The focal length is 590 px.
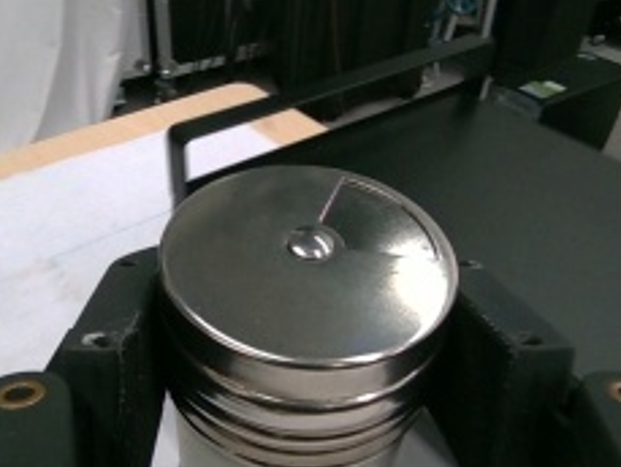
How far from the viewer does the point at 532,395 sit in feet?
0.244

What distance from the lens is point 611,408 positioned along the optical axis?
0.066m

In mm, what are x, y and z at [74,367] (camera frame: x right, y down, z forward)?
(-28, 16, 66)

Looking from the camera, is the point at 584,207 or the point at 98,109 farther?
the point at 98,109

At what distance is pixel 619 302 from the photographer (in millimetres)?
240

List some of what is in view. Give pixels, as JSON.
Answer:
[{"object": "shiny steel canister", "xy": [307, 262]}]

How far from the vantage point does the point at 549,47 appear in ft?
7.448

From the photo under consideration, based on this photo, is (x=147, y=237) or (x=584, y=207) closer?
(x=584, y=207)

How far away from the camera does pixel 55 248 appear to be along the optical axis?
45.6 centimetres

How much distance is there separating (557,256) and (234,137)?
1.360ft

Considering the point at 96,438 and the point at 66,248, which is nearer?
the point at 96,438

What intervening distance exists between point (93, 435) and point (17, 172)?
568mm

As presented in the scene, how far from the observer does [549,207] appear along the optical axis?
28.8 centimetres

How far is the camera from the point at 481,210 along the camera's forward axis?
0.283 m

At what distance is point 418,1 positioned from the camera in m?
1.997

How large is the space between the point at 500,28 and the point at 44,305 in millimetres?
2297

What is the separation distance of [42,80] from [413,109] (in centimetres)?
153.2

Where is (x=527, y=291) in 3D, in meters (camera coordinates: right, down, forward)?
(0.083, 0.023, 0.240)
